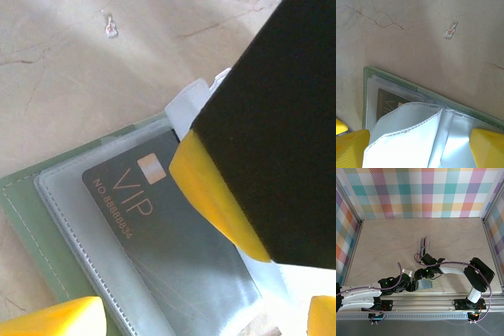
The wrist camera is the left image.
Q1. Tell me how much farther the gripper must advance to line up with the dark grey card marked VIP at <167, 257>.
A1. about 3.6 centimetres

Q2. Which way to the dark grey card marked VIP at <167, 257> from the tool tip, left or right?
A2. left

